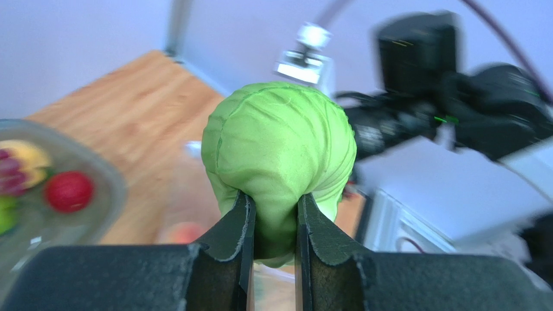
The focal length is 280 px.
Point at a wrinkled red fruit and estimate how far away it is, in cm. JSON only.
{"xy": [70, 187], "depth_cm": 43.6}
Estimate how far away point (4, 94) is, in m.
0.471
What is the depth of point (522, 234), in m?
0.399
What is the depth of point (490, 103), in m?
0.232
